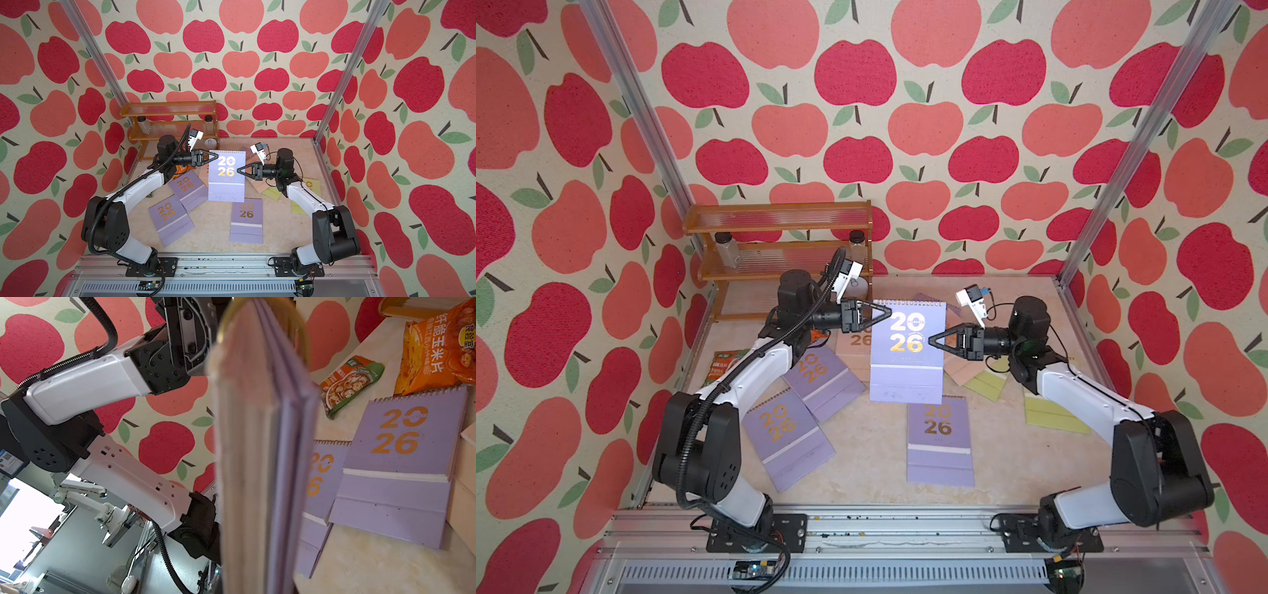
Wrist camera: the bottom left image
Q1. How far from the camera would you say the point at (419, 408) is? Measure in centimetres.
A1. Roughly 40.3 centimetres from the viewpoint.

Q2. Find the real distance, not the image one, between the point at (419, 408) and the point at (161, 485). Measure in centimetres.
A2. 43.3 centimetres

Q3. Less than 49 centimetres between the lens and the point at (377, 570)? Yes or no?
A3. yes

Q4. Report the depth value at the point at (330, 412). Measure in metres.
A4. It's roughly 0.580 metres from the lens.

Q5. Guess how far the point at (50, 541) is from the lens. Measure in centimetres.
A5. It's roughly 300.8 centimetres from the lens.

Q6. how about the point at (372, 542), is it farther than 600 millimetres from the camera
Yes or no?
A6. no

